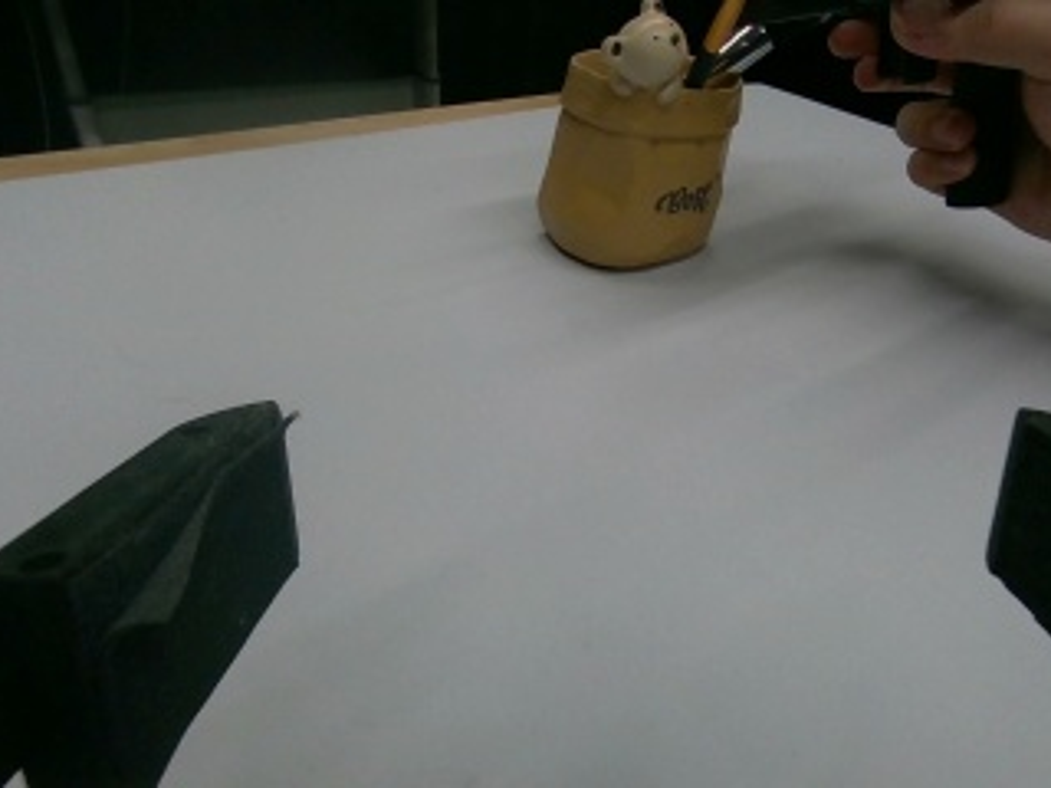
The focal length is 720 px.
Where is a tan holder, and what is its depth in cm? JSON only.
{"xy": [632, 172], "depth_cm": 29.0}
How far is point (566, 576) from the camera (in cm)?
18.0
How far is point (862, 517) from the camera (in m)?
0.209
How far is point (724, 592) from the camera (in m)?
0.182
